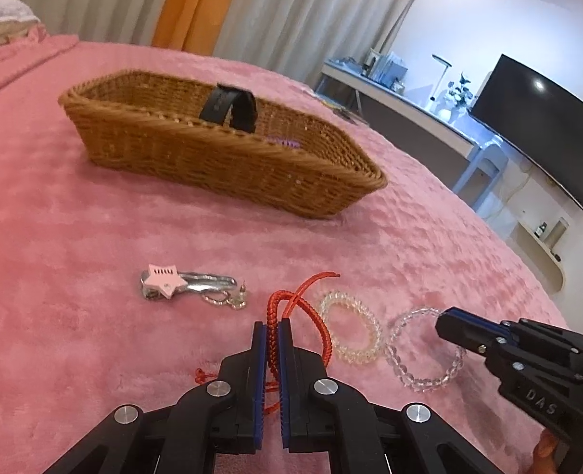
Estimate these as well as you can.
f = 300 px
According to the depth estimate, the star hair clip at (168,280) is 6 in from the camera.
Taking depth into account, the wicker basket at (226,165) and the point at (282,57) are 83 in apart.
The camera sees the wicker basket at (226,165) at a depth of 9 in.
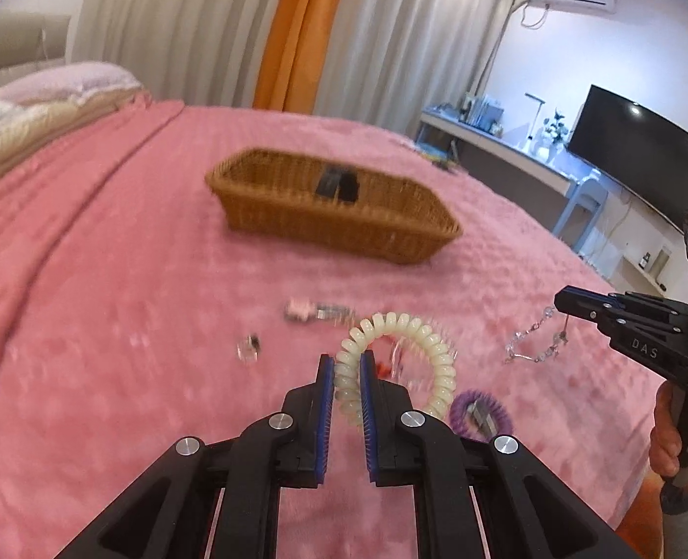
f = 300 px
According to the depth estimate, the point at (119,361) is 6 in from the camera.
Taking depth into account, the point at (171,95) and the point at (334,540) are 86 in apart.
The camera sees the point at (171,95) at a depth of 57 in.
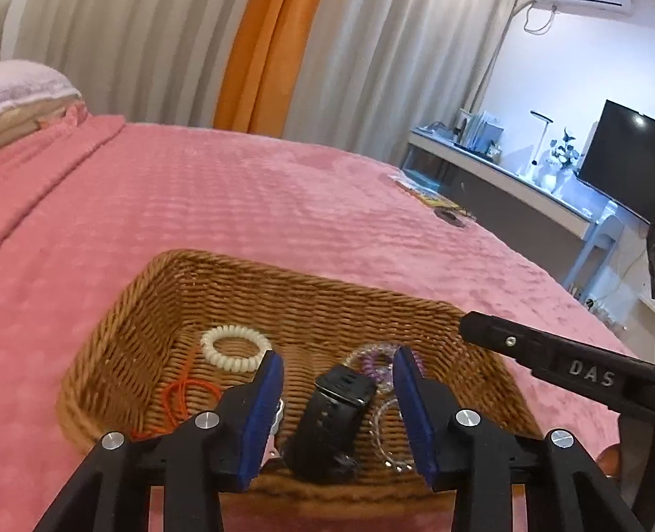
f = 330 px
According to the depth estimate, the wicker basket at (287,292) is 11 in from the camera.
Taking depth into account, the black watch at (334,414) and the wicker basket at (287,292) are 6 in apart.
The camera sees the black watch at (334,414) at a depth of 5 in.
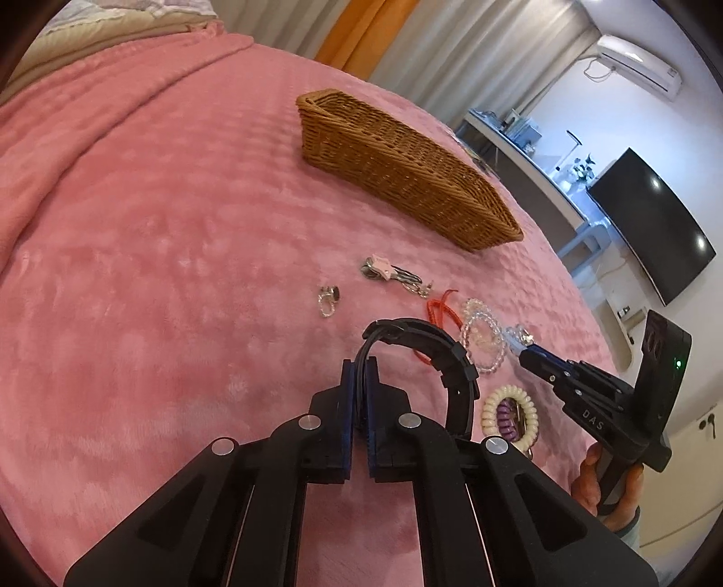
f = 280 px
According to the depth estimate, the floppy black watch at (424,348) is 6 in from the camera.
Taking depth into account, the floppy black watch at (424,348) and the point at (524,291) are 12 in apart.
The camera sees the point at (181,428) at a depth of 3 in.
